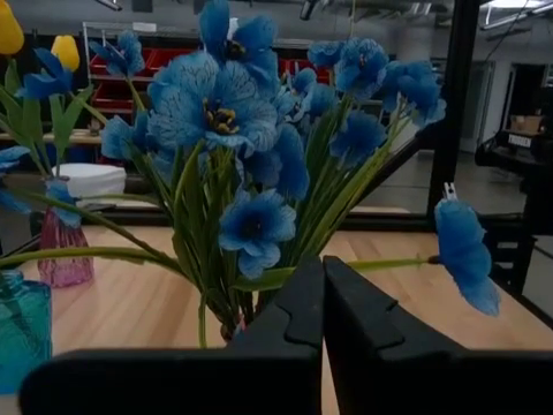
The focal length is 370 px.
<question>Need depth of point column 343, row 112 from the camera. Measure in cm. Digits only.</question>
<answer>23</answer>
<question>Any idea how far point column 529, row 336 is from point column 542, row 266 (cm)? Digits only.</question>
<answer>265</answer>
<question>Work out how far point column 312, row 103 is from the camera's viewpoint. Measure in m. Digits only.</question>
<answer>0.23</answer>
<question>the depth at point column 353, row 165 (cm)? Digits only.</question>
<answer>23</answer>
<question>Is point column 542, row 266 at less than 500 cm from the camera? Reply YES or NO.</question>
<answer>YES</answer>
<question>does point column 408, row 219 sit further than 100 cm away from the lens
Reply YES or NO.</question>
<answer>NO</answer>
